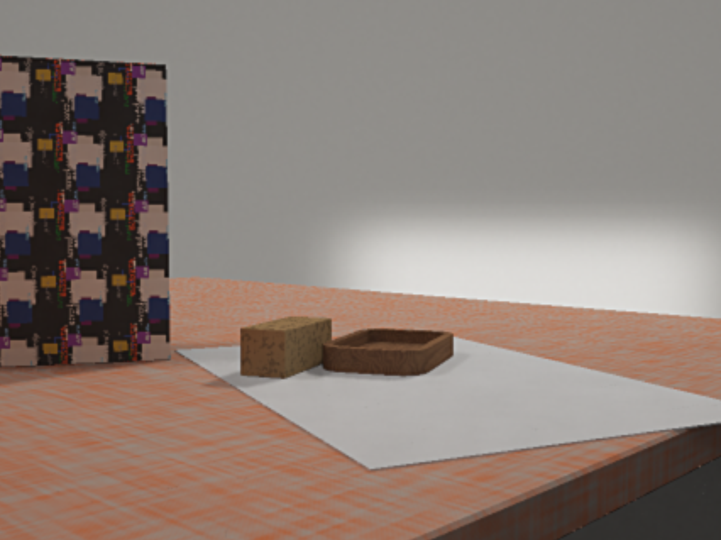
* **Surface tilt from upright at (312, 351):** 0°
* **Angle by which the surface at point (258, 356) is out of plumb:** 0°
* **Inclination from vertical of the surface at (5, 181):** 0°
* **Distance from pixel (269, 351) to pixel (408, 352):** 4 in
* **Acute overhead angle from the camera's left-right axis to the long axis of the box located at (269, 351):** 69°
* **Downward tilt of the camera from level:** 3°
